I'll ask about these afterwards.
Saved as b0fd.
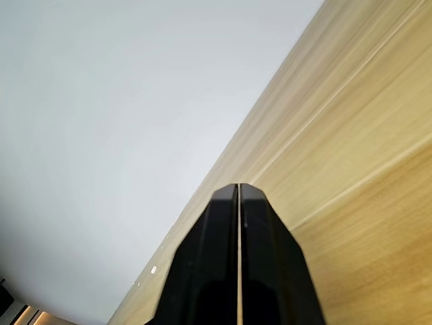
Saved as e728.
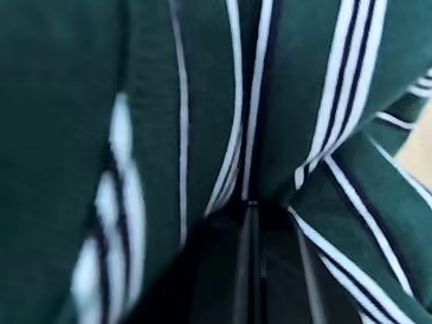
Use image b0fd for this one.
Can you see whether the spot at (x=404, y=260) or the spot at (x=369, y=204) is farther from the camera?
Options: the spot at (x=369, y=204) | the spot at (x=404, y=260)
the spot at (x=369, y=204)
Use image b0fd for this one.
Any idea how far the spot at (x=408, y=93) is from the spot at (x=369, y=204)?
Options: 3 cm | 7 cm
7 cm
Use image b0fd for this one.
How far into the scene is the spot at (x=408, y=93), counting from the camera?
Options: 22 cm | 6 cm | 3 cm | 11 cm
11 cm
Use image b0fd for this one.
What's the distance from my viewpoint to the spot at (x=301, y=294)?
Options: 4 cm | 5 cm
5 cm
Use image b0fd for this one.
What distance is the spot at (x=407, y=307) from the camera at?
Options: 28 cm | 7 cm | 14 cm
7 cm
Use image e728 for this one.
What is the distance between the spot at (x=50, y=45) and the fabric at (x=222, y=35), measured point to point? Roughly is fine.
3 cm
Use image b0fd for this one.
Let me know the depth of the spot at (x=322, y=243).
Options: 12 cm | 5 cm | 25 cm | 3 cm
12 cm
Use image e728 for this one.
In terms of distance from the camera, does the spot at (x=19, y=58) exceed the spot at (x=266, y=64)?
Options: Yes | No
No
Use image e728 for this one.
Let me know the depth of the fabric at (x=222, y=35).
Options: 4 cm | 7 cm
7 cm
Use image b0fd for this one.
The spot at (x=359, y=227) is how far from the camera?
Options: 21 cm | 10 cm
10 cm
